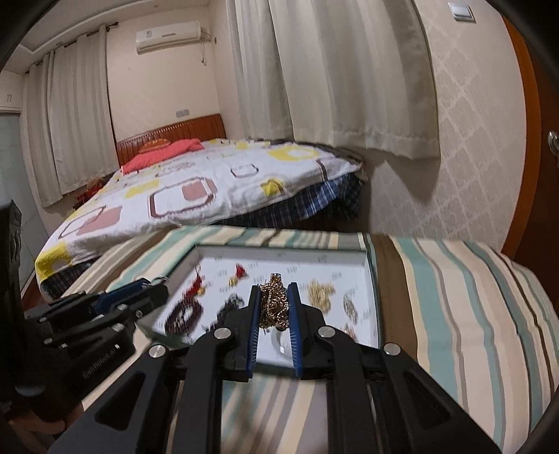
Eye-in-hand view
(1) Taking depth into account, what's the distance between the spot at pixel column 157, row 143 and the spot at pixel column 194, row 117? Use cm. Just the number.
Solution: 70.1
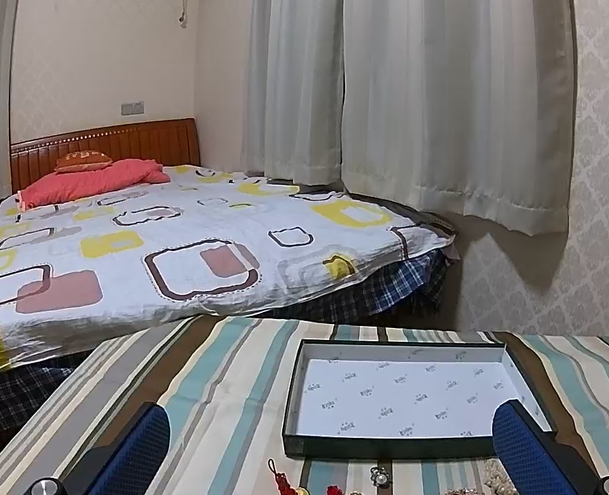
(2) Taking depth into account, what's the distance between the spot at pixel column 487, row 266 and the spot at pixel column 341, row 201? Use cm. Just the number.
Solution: 57.4
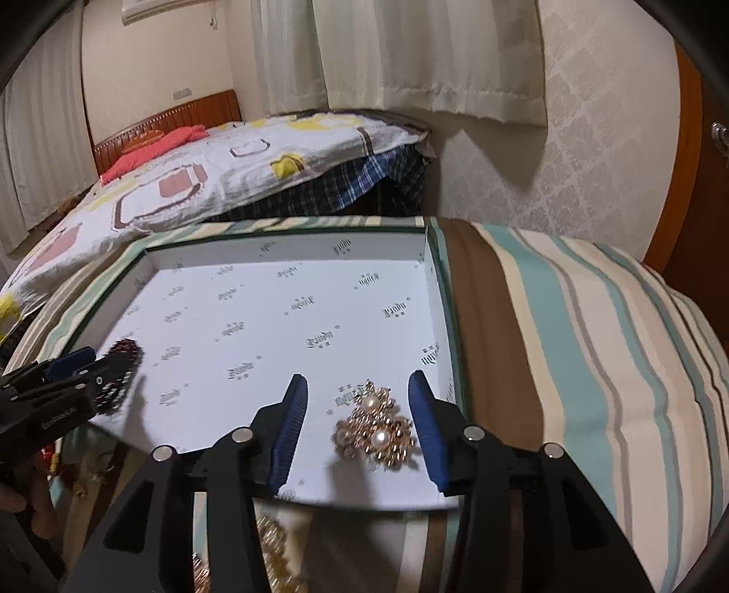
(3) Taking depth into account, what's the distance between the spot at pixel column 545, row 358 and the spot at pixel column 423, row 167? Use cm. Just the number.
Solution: 83.8
